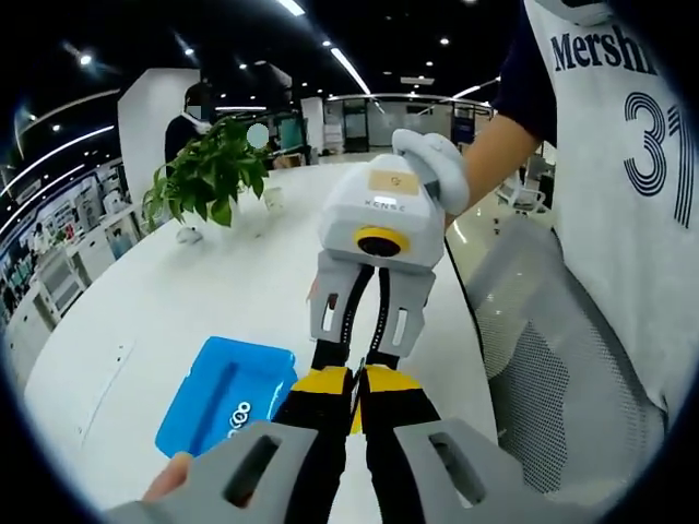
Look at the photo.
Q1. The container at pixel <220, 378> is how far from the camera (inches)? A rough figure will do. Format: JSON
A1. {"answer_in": 9}

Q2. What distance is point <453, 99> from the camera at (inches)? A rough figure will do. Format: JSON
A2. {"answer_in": 186}

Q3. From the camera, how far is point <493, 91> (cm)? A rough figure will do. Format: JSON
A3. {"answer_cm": 376}

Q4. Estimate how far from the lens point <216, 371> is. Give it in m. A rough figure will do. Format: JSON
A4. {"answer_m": 0.24}

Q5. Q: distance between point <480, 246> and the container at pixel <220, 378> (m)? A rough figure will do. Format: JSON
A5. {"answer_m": 2.21}

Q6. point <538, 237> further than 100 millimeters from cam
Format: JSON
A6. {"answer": true}

